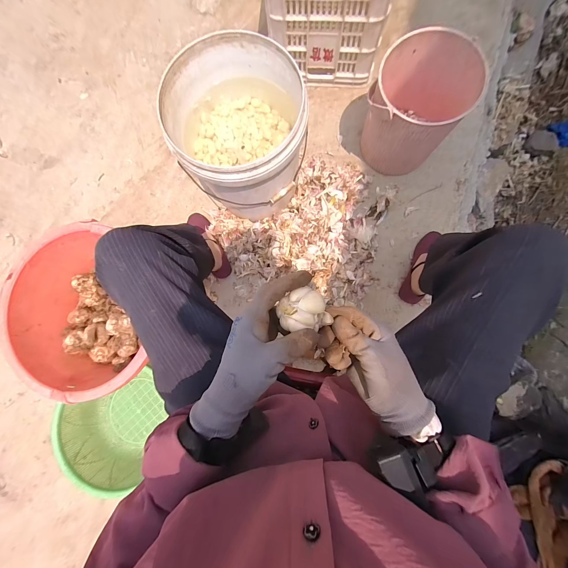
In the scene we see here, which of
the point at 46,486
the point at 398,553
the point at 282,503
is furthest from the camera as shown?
the point at 46,486

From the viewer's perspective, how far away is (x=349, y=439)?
29.2 centimetres

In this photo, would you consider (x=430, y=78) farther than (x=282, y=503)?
Yes

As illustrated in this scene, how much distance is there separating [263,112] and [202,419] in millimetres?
729

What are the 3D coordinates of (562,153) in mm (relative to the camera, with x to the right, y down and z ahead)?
(1185, -555, 1059)

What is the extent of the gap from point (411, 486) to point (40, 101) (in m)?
1.532

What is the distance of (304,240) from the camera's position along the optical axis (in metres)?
0.748

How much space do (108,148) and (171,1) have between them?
2.048ft

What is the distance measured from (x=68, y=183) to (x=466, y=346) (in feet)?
4.098

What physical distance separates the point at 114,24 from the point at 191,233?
40.72 inches

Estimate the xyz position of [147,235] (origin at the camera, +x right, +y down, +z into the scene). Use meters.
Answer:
(-0.203, -0.072, 0.370)

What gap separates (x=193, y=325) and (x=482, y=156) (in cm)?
105.3

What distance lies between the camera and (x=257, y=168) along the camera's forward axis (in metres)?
0.507

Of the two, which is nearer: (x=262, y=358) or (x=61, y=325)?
(x=262, y=358)

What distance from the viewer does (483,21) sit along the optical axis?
853 millimetres

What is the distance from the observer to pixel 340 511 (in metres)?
0.199

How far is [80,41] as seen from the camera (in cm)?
97.6

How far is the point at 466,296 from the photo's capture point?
33.1 centimetres

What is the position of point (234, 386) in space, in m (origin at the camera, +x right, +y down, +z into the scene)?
(-0.046, 0.096, 0.234)

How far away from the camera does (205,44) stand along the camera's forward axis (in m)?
0.536

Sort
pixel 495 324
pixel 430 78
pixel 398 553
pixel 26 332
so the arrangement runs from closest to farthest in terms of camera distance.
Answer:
1. pixel 398 553
2. pixel 495 324
3. pixel 26 332
4. pixel 430 78

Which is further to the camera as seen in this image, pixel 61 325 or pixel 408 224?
pixel 408 224

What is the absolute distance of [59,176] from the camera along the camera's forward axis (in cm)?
90.6
